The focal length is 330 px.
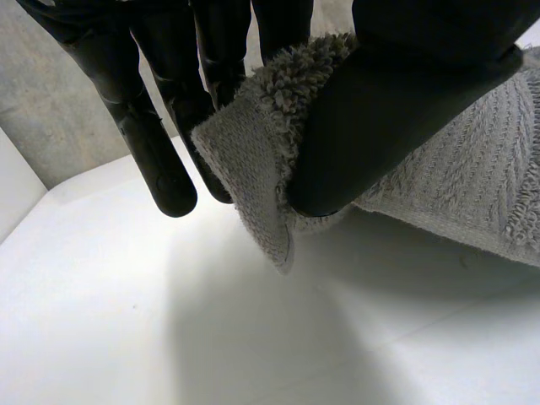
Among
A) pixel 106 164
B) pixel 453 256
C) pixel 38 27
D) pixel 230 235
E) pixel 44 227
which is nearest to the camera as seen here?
pixel 453 256

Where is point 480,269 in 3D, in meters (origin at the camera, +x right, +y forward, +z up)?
(0.102, 0.160, -0.031)

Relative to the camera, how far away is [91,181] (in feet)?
1.75

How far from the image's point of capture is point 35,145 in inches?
22.33

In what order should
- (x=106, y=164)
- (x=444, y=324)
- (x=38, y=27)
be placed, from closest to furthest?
1. (x=444, y=324)
2. (x=38, y=27)
3. (x=106, y=164)

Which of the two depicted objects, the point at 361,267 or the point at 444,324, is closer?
the point at 444,324

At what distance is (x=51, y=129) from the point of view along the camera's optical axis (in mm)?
563

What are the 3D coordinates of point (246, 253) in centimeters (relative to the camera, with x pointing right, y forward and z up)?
(-1.7, 23.1, -3.4)

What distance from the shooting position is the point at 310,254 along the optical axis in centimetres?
20.8

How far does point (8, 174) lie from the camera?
50.1cm

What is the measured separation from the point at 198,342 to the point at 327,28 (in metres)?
0.59

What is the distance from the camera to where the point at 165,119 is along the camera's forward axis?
597 mm

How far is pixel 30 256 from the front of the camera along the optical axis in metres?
0.35

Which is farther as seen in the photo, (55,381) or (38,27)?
(38,27)

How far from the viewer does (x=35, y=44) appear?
1.663 feet

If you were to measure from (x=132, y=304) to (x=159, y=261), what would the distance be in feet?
0.14

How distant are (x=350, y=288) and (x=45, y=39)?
0.59 metres

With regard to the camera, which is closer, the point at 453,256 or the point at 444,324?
the point at 444,324

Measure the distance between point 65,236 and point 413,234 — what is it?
359 millimetres

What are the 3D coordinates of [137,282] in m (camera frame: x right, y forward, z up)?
(-0.098, 0.244, -0.057)

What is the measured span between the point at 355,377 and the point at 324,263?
0.07m

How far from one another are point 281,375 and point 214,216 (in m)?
0.17

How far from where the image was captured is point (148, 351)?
0.18 m
